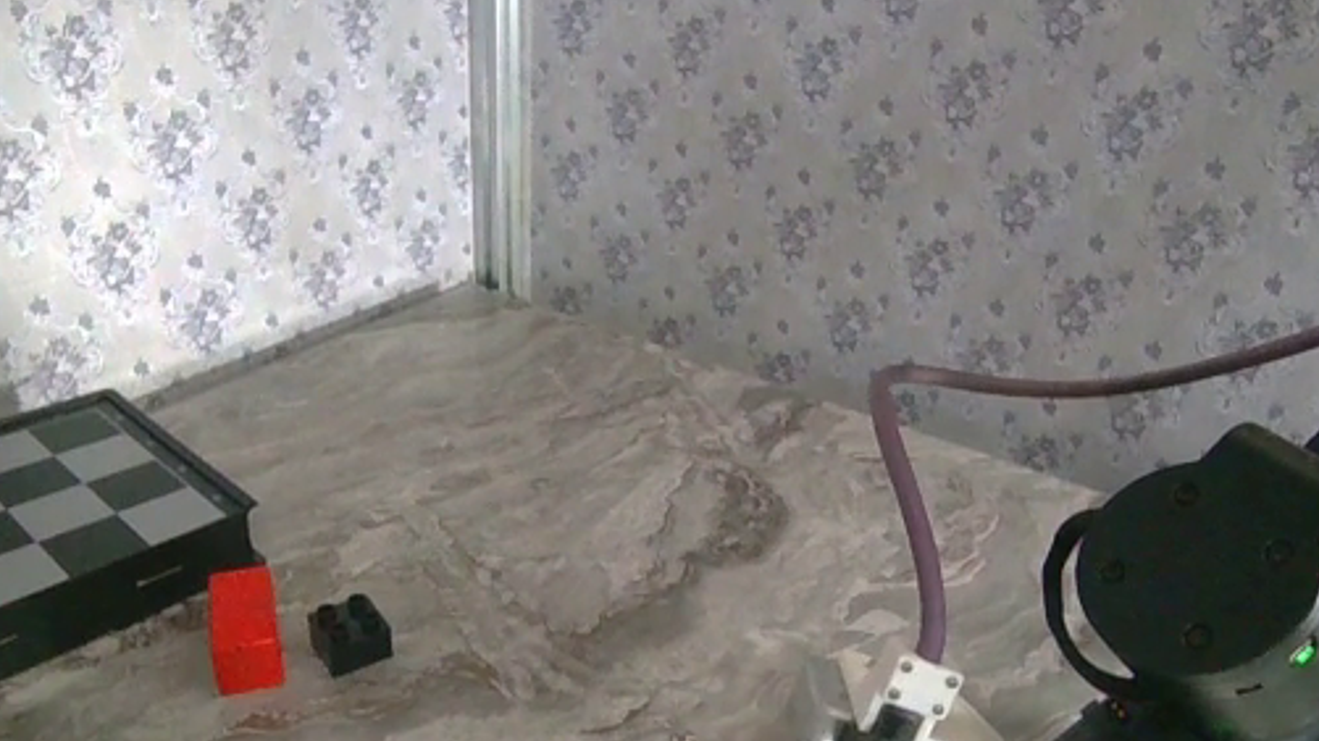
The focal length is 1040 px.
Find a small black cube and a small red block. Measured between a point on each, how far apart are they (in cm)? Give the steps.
Small black cube: at (348, 631), depth ≈ 50.4 cm
Small red block: at (248, 663), depth ≈ 48.4 cm
Offset in the image plane ≈ 4.3 cm
Depth offset = 50.4 − 48.4 = 2.0 cm
Distance = √(offset in the image plane² + depth offset²) = √(4.3² + 2.0²) = 4.7 cm
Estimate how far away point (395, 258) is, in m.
0.919
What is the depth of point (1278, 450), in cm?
25.4
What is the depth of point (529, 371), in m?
0.808
